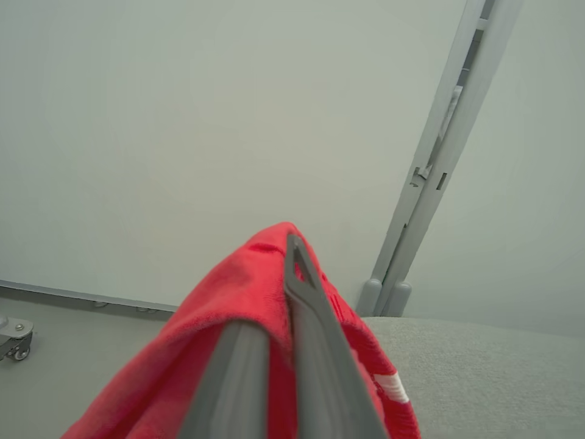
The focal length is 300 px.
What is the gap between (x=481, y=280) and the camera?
27.67 inches

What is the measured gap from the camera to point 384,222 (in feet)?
2.092

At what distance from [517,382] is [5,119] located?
887 millimetres

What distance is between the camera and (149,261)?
2.160 feet

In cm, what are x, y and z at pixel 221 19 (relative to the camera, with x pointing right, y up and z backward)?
(-11.3, 31.9, -46.2)

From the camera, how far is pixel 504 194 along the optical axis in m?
0.613

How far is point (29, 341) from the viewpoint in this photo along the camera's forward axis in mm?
588

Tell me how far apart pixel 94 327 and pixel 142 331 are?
0.383 feet

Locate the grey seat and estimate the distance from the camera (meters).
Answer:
[521, 378], 0.341 meters

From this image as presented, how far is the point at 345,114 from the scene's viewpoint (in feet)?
1.772

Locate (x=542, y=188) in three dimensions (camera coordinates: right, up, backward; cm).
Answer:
(49.0, 6.2, -60.8)

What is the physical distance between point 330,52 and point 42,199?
2.093 feet

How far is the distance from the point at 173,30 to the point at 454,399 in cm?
62.5

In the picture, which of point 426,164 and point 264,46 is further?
point 426,164

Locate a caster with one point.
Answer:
(13, 348)

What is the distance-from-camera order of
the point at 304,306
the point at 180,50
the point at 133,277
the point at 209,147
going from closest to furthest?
the point at 304,306
the point at 180,50
the point at 209,147
the point at 133,277

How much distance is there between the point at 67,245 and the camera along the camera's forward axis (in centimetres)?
63.4

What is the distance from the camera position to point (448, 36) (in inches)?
19.33

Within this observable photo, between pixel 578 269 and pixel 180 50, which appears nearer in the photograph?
pixel 180 50
